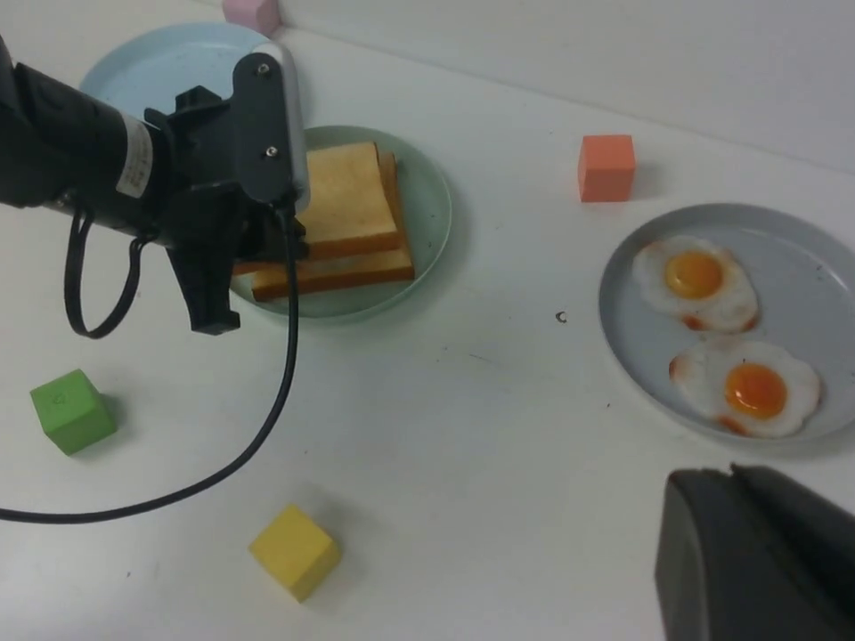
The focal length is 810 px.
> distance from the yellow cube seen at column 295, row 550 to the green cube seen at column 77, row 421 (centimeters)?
roughly 16.8 centimeters
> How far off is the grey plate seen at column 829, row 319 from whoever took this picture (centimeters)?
roughly 54.6 centimeters
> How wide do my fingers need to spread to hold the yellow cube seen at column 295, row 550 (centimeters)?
roughly 4.5 centimeters
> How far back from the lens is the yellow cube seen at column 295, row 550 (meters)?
roughly 0.453 meters
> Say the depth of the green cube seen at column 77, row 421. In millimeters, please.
roughly 509 millimeters
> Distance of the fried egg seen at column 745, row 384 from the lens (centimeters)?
roughly 51.6 centimeters
